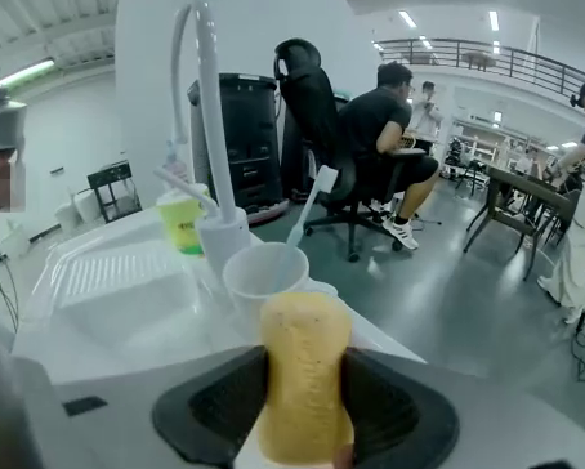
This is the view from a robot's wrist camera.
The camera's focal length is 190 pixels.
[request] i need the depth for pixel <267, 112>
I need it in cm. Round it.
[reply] 124cm
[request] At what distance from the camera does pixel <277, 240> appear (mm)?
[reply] 1305mm
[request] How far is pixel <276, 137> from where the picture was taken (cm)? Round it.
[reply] 136cm
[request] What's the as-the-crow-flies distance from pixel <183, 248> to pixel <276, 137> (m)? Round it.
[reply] 1.26m
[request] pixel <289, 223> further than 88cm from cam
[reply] Yes
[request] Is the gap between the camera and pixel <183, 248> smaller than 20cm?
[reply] No
